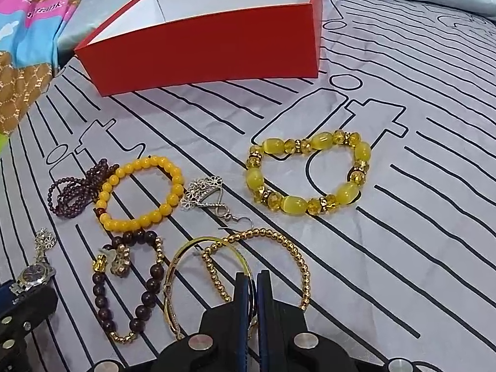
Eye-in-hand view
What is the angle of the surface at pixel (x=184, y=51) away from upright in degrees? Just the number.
0
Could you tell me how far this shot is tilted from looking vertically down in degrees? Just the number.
38
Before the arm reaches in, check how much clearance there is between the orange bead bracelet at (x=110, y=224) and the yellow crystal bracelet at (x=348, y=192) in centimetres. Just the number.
4
